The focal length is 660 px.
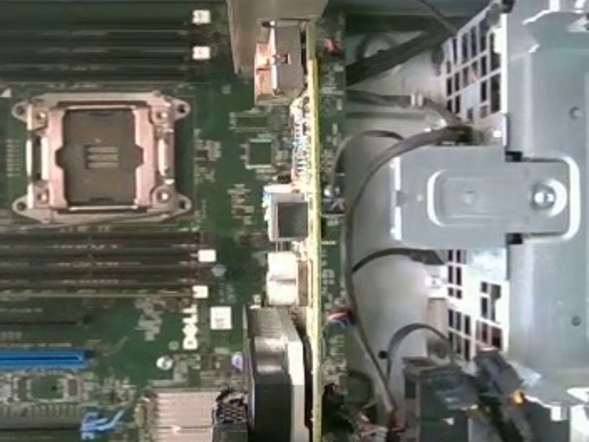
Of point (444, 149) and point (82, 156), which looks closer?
point (444, 149)

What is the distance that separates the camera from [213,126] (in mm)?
386

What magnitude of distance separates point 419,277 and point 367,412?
0.288 feet

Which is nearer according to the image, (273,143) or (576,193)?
(576,193)

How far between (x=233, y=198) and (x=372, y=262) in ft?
0.305

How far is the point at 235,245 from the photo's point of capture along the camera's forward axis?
1.271 ft

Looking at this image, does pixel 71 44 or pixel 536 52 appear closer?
pixel 536 52

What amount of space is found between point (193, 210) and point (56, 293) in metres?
0.093

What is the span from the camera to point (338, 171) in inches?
15.48

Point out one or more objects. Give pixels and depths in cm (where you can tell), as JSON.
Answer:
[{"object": "drive cage", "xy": [548, 200], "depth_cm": 32.3}, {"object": "motherboard", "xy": [223, 176], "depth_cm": 38.7}, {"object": "gpu", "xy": [303, 235]}, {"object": "CPU socket", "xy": [101, 156], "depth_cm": 37.7}]

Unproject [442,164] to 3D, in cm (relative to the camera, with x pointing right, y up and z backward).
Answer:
(7.0, 2.7, -31.7)

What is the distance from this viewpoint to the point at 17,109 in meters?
0.373

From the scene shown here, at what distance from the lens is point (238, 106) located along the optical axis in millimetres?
388

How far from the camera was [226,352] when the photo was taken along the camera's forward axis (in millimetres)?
386

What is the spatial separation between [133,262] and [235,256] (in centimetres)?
5.9

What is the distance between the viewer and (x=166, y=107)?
38.0cm

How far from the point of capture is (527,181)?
1.054ft

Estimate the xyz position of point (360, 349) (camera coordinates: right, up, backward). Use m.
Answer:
(0.039, -0.077, -0.399)
